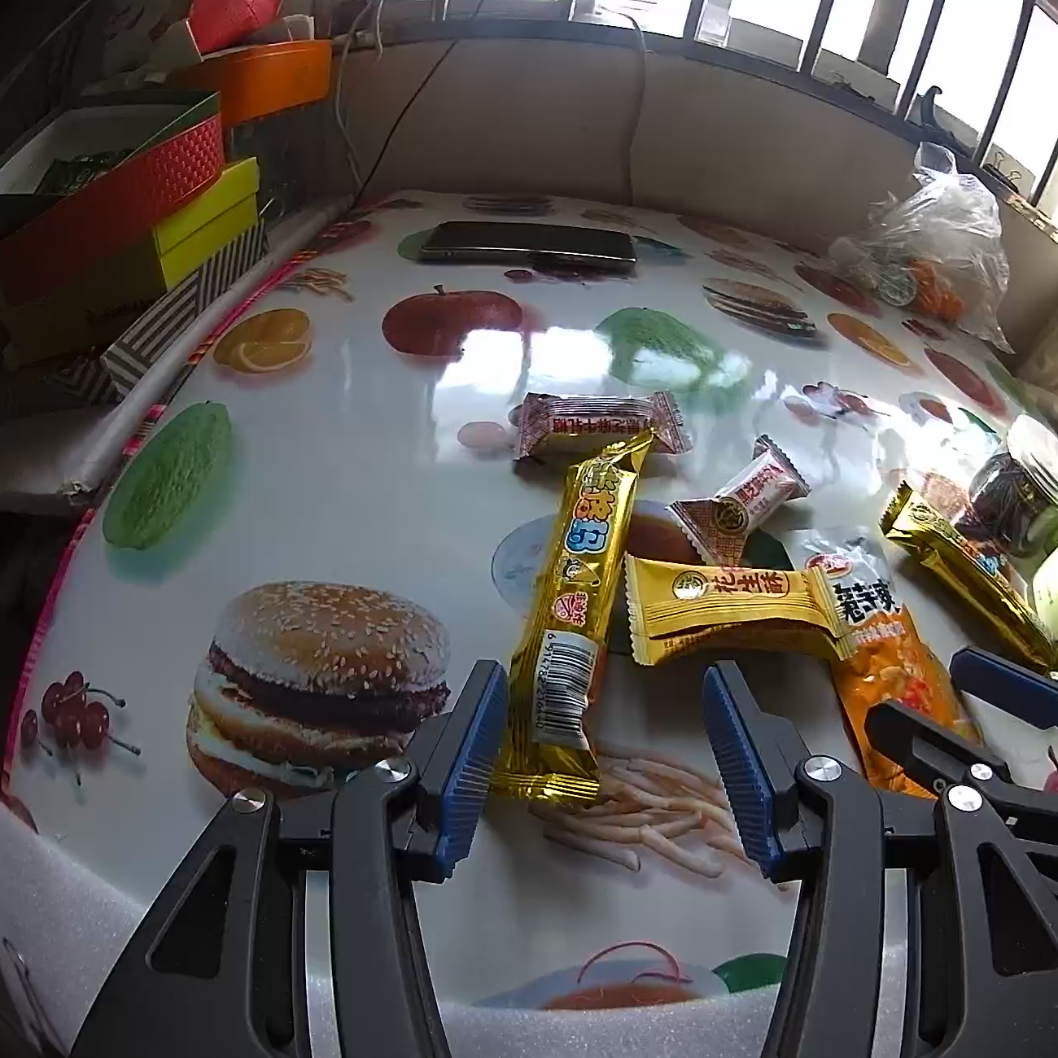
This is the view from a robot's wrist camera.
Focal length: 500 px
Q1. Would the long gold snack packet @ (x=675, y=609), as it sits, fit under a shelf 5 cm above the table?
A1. yes

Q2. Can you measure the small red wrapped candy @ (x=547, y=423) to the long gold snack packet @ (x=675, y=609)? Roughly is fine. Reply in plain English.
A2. About 9 cm apart.

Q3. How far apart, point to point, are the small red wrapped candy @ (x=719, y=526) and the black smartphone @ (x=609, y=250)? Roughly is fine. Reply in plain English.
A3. Just about 27 cm.

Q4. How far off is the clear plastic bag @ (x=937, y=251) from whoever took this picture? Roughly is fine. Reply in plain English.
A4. 37 cm from the camera.

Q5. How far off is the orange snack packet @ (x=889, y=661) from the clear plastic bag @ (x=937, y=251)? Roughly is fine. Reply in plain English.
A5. About 48 cm.

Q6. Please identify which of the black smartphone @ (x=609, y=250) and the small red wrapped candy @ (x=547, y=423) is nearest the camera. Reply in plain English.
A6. Looks like the small red wrapped candy.

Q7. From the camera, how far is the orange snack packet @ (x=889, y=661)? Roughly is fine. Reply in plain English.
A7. The camera is 16 cm from the orange snack packet @ (x=889, y=661).

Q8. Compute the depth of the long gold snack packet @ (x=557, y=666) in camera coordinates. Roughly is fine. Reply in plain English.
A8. Around 13 cm.

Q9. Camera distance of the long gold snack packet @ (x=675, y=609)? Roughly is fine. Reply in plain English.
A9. Around 15 cm.

